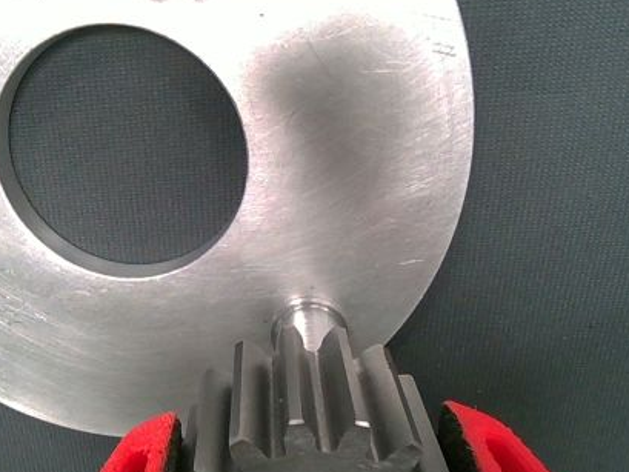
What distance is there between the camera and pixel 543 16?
119 mm

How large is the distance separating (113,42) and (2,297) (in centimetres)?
5.9

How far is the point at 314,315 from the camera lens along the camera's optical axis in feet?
0.408

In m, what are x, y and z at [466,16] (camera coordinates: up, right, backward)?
(0.041, 0.028, -0.117)

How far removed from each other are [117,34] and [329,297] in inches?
2.66

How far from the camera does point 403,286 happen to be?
0.419 ft

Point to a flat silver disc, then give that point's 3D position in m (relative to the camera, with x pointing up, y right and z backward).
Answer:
(348, 105), at (0.024, 0.006, -0.115)

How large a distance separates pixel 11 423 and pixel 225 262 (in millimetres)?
74

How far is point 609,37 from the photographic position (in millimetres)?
121

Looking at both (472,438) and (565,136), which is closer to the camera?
(472,438)

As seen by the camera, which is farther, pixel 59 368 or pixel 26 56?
pixel 59 368

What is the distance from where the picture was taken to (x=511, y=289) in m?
0.137

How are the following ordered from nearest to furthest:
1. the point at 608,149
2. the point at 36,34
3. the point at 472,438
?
the point at 472,438, the point at 36,34, the point at 608,149

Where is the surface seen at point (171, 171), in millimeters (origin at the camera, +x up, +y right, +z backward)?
(13, -30, -123)

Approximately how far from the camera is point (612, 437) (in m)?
0.153

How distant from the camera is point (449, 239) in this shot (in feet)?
0.411

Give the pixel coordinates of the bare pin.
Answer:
(305,317)

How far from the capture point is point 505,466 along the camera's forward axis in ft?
0.263
